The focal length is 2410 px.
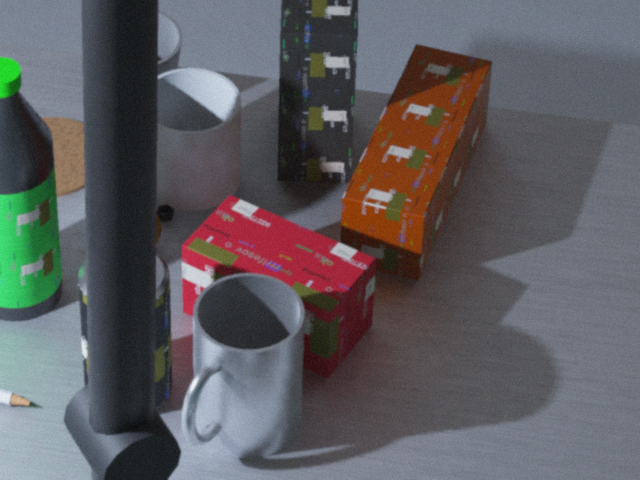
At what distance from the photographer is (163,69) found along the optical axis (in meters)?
1.970

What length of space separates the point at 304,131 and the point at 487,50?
4.471 feet

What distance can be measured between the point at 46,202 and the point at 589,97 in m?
1.533

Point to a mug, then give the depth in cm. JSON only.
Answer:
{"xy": [245, 382], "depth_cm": 171.4}

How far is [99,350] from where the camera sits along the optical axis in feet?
4.994

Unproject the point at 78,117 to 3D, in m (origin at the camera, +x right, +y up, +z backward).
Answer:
(-0.205, 0.104, -2.040)

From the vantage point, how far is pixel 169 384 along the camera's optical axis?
180.1 cm

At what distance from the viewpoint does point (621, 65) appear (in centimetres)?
326.5

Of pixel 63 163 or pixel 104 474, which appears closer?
pixel 104 474

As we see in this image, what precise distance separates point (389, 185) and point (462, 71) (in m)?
0.155

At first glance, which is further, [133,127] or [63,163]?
[63,163]

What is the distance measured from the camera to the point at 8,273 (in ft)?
5.997

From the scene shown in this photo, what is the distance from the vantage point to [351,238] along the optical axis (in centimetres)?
190.0

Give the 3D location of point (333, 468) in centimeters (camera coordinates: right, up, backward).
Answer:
(1.0, -16.8, -176.5)

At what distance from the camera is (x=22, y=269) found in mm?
1827

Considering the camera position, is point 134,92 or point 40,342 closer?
point 134,92

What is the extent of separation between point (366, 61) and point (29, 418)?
1.537m

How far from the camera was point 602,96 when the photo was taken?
321.7 cm
